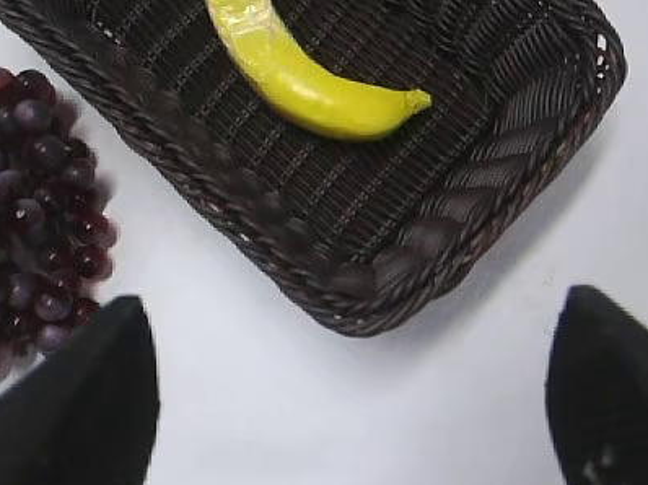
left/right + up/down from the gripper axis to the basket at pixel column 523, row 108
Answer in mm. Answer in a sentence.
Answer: In the end effector's frame, pointing the fingers straight at the basket at pixel column 523, row 108 calls for a shift of 88 mm right and 53 mm down.
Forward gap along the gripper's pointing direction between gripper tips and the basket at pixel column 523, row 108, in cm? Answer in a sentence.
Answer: Measured along the approach axis, the fingertips are short of the basket at pixel column 523, row 108 by 27.5 cm.
